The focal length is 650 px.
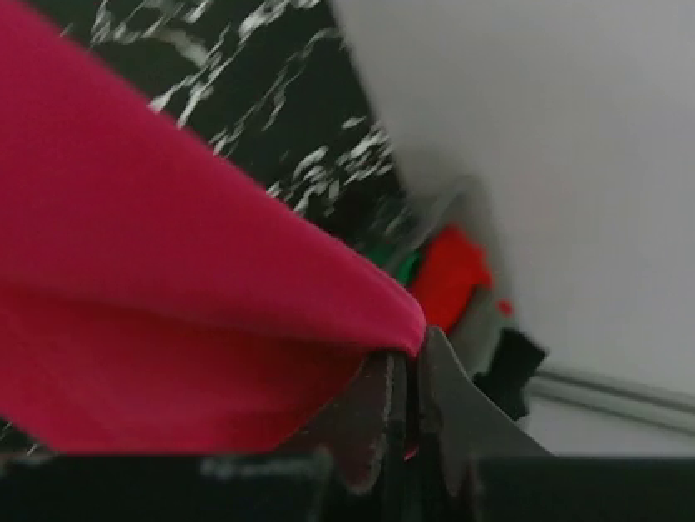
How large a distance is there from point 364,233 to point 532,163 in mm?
144

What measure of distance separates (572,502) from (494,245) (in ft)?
1.75

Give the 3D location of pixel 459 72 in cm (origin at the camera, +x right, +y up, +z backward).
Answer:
(8.1, 13.5, -45.9)

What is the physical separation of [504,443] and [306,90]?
1.363ft

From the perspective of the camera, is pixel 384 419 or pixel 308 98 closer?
pixel 384 419

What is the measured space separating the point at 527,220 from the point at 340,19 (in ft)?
0.71

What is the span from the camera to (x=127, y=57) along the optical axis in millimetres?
359

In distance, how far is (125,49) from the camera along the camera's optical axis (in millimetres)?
358

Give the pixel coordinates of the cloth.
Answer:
(98,296)

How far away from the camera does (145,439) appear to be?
0.17 metres

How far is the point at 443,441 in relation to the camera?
8.2 centimetres

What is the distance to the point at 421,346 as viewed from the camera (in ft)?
0.42

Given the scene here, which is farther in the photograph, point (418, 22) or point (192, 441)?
point (418, 22)

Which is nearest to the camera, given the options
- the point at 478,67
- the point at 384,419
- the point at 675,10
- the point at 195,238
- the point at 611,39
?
the point at 384,419

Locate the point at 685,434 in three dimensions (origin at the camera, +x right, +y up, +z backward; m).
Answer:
(0.308, -0.159, -0.564)

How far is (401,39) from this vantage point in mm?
467

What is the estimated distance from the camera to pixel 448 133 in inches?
20.00

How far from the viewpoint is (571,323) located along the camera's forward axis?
0.59 meters
